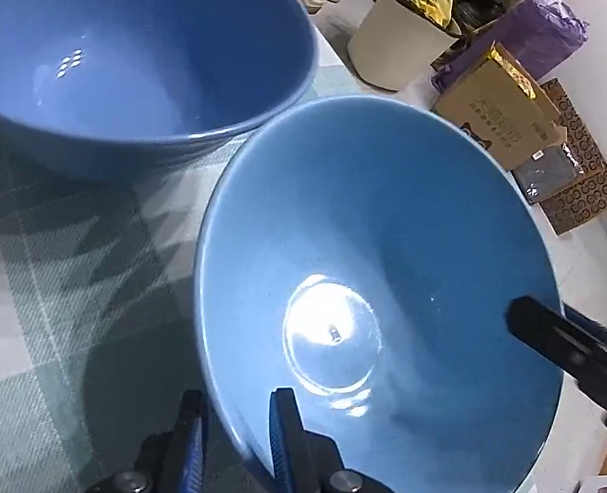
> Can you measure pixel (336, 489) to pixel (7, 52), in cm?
~22.3 cm
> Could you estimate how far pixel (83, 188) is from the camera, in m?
Roughly 0.187 m.
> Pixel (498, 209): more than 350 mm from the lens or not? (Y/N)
N
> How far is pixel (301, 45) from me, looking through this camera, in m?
Around 0.178 m.
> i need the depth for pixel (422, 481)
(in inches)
About 5.9 in.
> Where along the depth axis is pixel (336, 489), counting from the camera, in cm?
Depth: 7.3 cm.
